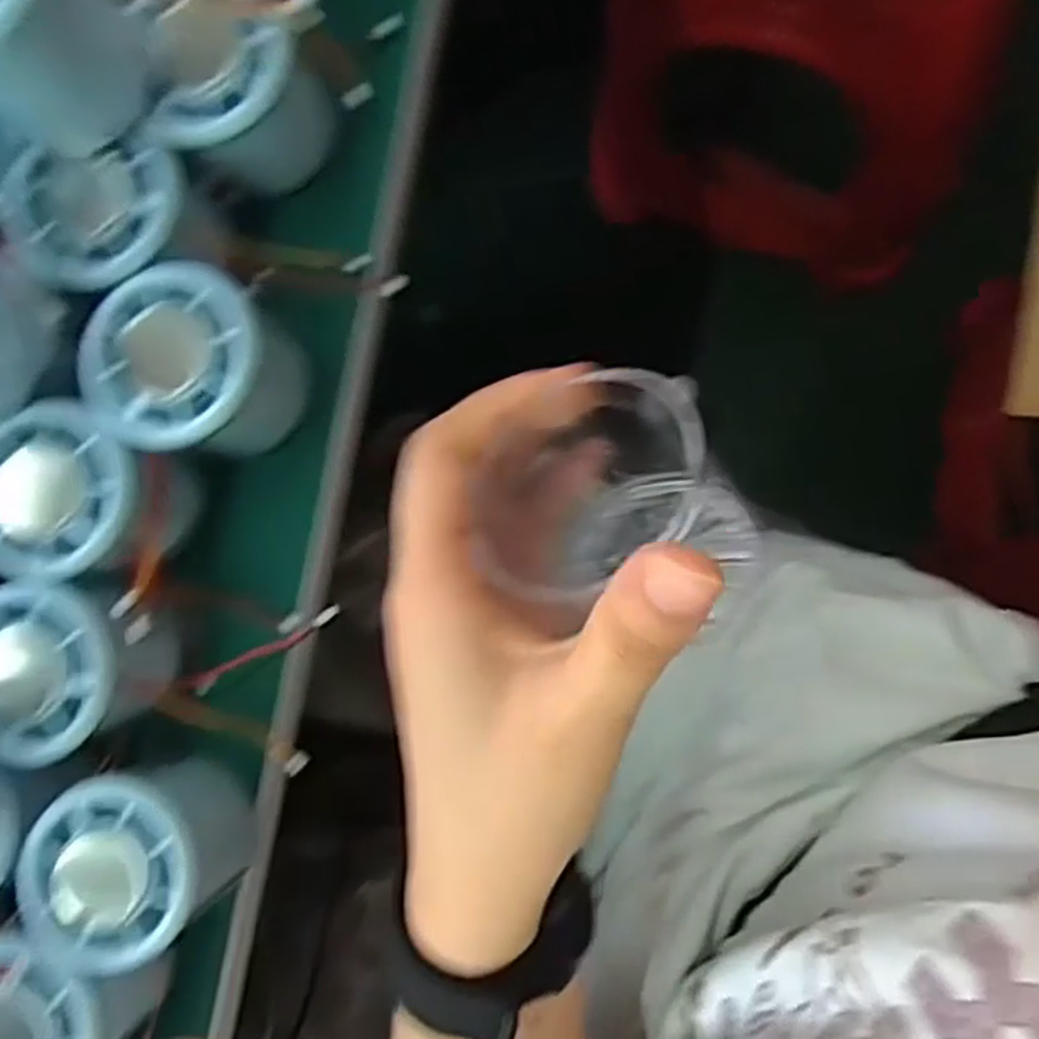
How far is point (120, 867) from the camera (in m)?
0.277
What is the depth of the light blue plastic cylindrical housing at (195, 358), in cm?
30.7
